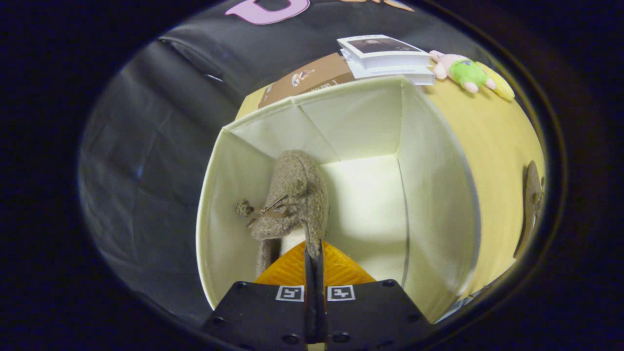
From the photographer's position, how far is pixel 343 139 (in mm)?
194

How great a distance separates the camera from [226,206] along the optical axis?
0.530ft

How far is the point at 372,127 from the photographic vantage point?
0.165m

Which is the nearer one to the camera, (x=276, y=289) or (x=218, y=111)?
(x=276, y=289)

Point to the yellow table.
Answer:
(497, 146)

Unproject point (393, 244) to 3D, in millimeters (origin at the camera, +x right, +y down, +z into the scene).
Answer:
(110, 102, 192)

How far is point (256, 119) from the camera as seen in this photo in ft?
0.517

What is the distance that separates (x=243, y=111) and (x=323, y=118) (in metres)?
0.546

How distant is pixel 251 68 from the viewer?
20.05 inches

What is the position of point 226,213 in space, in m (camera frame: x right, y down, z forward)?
(-0.101, 0.041, 0.159)

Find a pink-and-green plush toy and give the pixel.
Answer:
(468,73)

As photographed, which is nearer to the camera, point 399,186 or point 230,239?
point 230,239

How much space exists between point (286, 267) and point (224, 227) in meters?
0.098

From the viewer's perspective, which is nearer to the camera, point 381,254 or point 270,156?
point 381,254

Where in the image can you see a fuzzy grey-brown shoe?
(295, 195)

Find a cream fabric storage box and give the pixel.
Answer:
(438, 195)

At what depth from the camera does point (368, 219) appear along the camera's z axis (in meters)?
0.217

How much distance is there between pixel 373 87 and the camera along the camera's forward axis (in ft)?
0.353

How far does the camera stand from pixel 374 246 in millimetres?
202

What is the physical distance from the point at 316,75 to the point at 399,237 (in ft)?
1.318

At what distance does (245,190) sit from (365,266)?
21.2 cm
